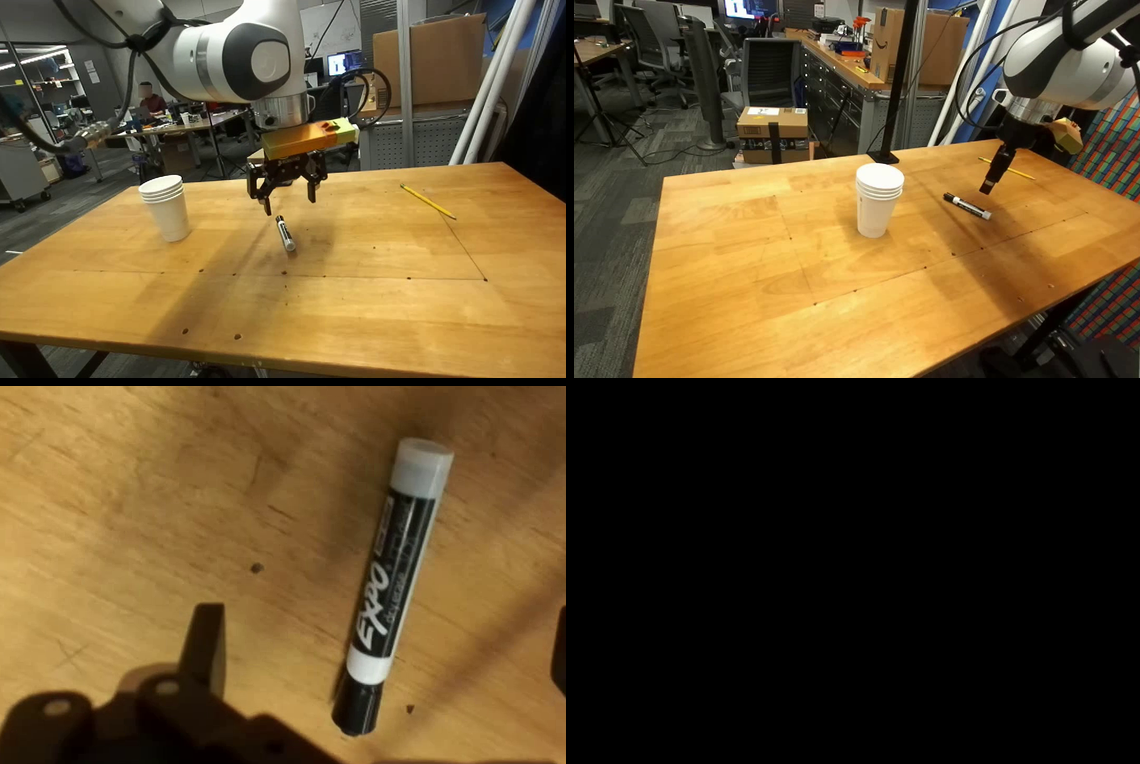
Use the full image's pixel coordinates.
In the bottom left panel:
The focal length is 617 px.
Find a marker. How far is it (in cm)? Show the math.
Location: (389, 589)
Edges: (346, 735), (428, 440)
Size in pixels = √((428 - 346)² + (735 - 440)²) = 306 px
Real size ≈ 11.3 cm
Depth = focal length · real size / size in pixels = 617 · 11.3 / 306 = 22.8 cm
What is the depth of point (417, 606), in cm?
23.7
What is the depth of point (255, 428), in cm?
20.7
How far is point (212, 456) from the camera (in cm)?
21.1
